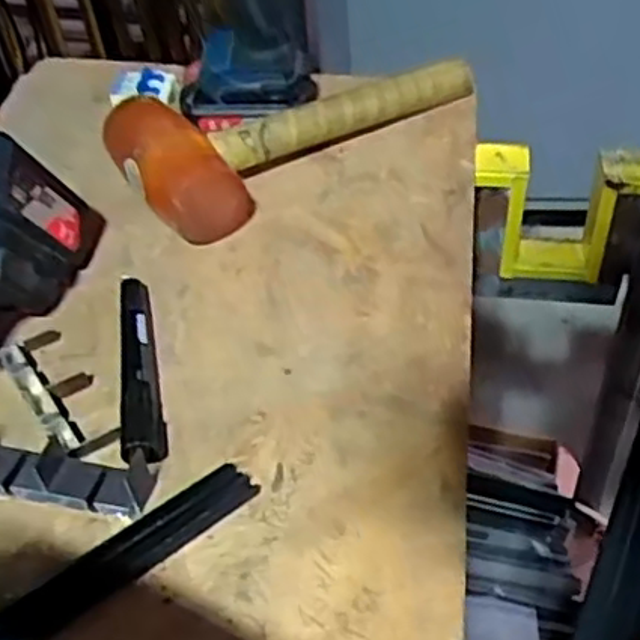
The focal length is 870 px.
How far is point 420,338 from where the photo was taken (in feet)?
1.800

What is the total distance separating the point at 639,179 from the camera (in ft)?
2.196

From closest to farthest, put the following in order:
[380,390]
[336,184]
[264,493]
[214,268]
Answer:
[264,493]
[380,390]
[214,268]
[336,184]

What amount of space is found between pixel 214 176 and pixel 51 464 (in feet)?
0.724

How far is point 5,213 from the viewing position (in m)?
0.525

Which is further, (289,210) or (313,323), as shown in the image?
(289,210)

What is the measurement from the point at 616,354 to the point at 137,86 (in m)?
0.487

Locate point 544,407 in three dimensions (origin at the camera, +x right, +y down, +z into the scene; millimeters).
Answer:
(432, 167, 1625)

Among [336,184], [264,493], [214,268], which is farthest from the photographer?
[336,184]

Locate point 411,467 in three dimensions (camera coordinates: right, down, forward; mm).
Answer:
(51, 82, 475)

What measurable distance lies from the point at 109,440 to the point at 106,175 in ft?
0.831

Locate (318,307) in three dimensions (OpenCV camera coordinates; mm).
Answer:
(1, -7, 576)

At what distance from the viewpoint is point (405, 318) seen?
56.1 centimetres

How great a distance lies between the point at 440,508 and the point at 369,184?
295 mm

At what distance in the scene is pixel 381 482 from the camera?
18.45 inches

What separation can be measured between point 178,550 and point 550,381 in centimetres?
127.4

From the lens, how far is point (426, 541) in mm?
444

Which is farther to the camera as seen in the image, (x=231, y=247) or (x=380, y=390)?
(x=231, y=247)

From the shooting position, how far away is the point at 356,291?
58.6 centimetres

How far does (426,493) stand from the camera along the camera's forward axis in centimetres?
46.3

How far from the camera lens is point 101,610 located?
435mm

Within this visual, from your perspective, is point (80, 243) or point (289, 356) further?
point (80, 243)

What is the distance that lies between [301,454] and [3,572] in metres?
0.161
